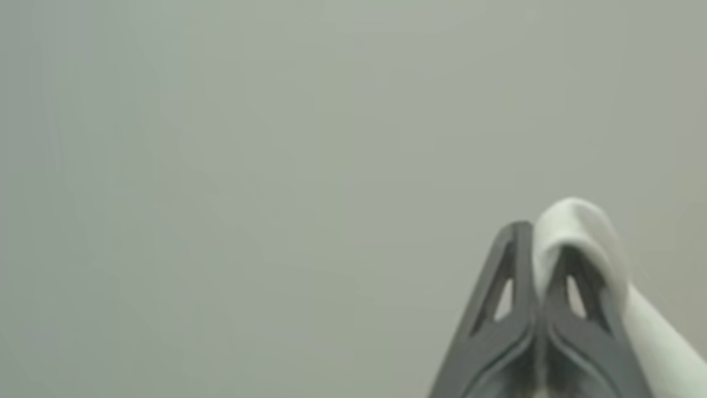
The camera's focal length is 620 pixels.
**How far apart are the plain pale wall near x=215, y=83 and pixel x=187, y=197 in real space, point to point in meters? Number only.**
0.088

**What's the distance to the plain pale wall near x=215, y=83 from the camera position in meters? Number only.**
0.500

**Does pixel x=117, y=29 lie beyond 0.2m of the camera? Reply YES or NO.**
YES

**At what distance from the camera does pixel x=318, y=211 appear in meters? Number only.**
0.483

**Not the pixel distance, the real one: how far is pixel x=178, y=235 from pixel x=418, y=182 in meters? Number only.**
0.178

